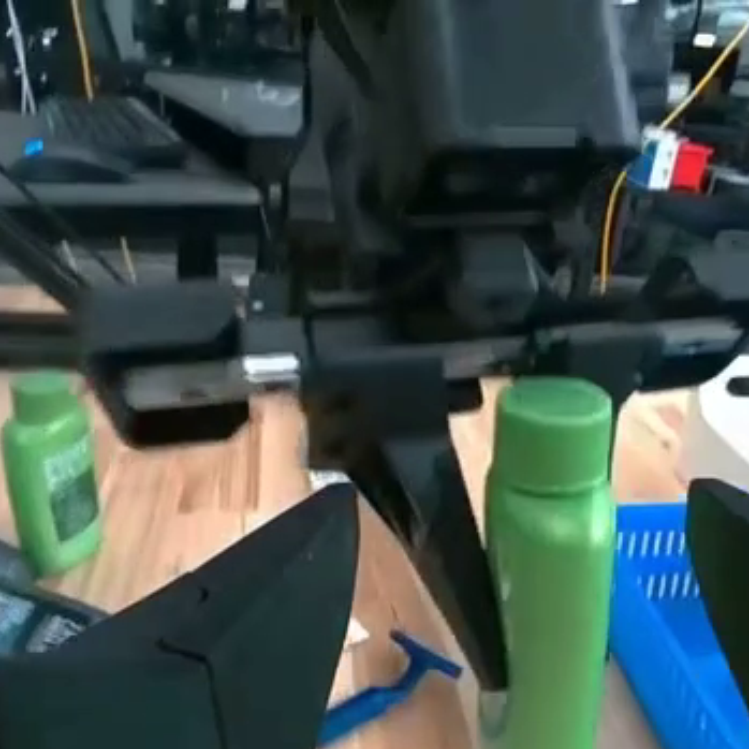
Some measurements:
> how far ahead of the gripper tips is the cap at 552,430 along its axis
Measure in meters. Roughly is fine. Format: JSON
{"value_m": 0.02}
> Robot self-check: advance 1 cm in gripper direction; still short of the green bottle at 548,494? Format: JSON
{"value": true}
